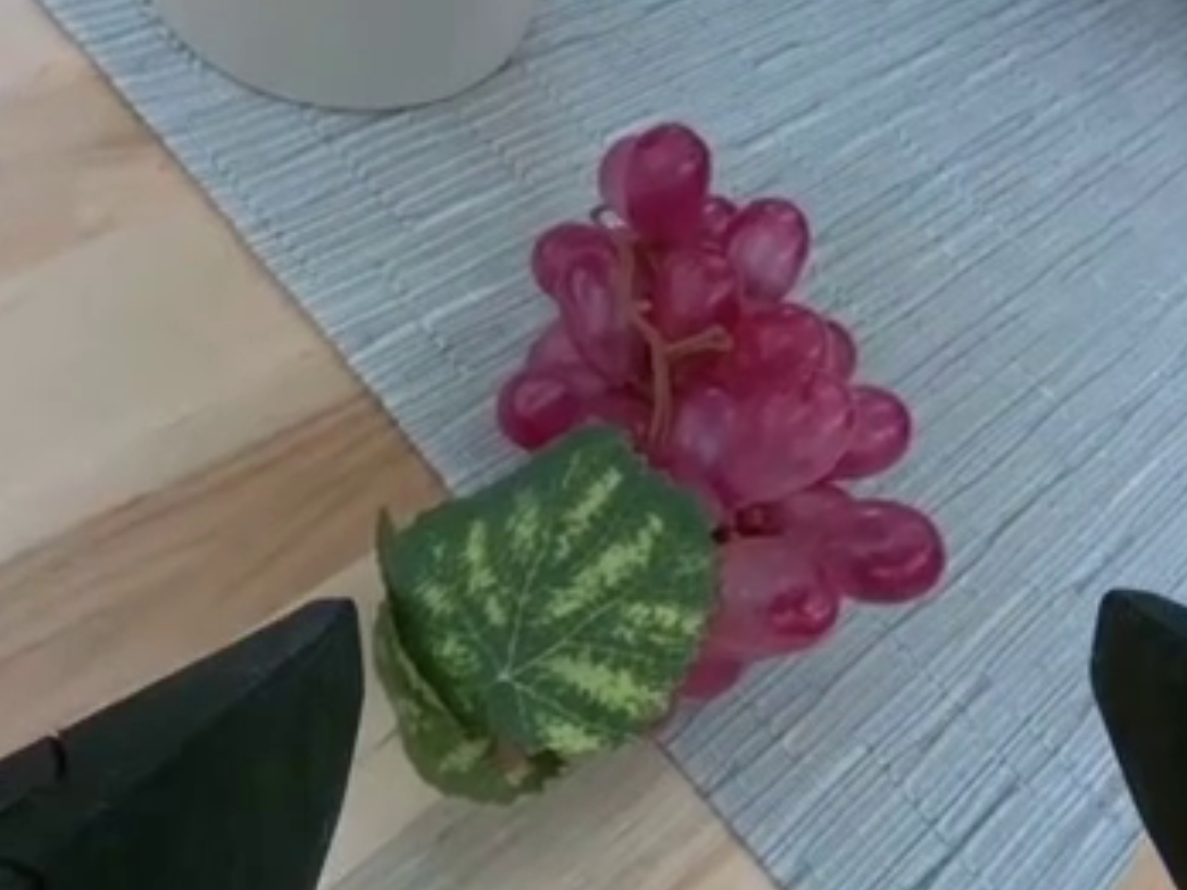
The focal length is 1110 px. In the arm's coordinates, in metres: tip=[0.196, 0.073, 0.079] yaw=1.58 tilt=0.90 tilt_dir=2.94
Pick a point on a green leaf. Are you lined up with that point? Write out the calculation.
Green leaf: pixel (564, 588)
Going straight down, the gripper lands at: (624, 755)
Error right in the picture ~ -0.009 m
Error up in the picture ~ 0.023 m
Picture right, in the arm's axes = (cos(yaw), sin(yaw)) = (cos(1.58), sin(1.58)) = (-0.009, 1.000)
Picture up, in the arm's axes = (-sin(yaw), cos(yaw)) = (-1.000, -0.009)
Move = error right * picture right + error up * picture up = -0.009 * (-0.009, 1.000) + 0.023 * (-1.000, -0.009) = (-0.023, -0.009) m
Target = tip + move = (0.196, 0.073) + (-0.023, -0.009) = (0.173, 0.064) m
Length of the move = sqrt((-0.023)**2 + (-0.009)**2) = 0.025 m
Lined up (within 0.02 m)? 0.025 >= 0.02, so no
